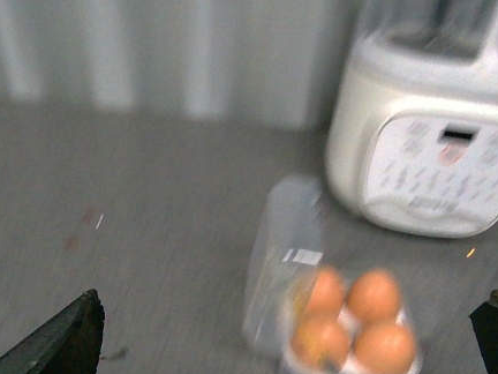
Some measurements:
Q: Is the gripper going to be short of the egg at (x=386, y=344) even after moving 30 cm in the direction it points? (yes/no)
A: No
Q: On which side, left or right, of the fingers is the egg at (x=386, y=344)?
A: Right
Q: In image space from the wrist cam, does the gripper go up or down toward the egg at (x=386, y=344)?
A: Down
